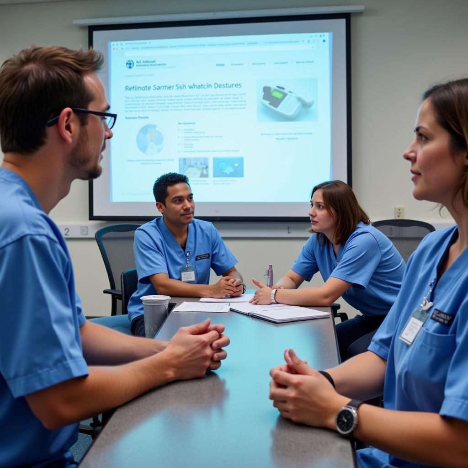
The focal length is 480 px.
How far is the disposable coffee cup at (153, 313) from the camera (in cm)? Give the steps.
Opposite edges: (153, 295), (153, 337)
Physical size ≈ 15.6 cm
Apparent size = 337 − 295 = 42 px
Depth = focal length × physical size / apparent size = 480 × 15.6 / 42 = 178.3 cm
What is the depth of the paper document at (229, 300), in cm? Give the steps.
Opposite edges: (199, 301), (253, 296)
Physical size ≈ 26.3 cm
Apparent size = √((253 − 199)² + (301 − 296)²) = 54 px
Depth = focal length × physical size / apparent size = 480 × 26.3 / 54 = 233.8 cm
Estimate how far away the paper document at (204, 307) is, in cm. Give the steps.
Opposite edges: (175, 306), (230, 308)
Physical size ≈ 23.9 cm
Apparent size = √((230 − 175)² + (308 − 306)²) = 55 px
Depth = focal length × physical size / apparent size = 480 × 23.9 / 55 = 208.6 cm
